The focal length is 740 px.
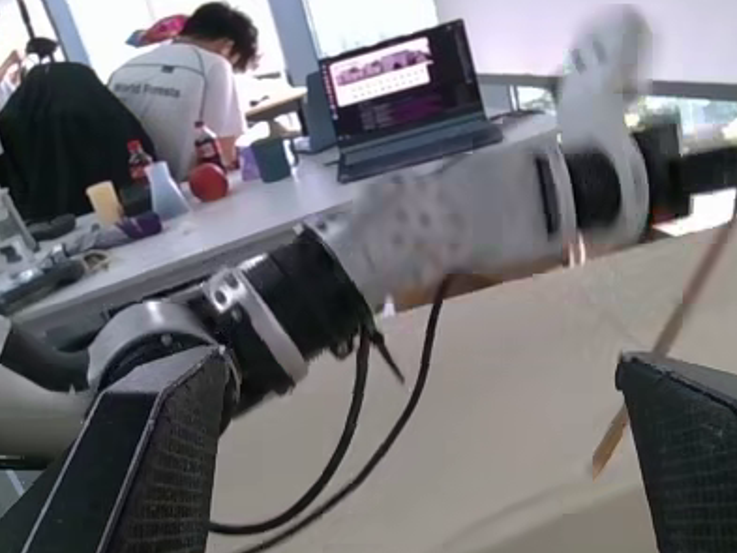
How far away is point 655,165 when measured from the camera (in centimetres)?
36.2

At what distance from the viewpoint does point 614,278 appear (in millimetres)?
720

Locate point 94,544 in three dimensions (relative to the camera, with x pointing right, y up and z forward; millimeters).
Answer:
(-22, -22, 57)

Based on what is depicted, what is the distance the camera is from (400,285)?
1.155 ft

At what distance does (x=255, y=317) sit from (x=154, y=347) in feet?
0.152

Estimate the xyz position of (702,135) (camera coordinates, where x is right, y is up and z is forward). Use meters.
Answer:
(0.159, 0.067, 0.372)

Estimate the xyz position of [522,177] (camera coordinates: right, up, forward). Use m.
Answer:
(0.071, 0.046, 0.357)

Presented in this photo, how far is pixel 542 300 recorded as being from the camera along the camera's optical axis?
71.1cm

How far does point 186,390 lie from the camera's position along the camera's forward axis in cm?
8.3

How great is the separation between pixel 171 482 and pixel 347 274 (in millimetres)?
271

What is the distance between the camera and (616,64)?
1.195 feet

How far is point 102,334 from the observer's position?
1.089ft

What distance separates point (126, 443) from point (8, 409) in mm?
290

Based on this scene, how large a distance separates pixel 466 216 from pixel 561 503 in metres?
0.199

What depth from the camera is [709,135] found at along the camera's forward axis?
0.372 metres

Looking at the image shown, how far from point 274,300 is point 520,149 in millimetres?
137

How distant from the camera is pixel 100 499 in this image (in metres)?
0.061

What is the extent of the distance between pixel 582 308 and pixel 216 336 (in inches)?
17.17
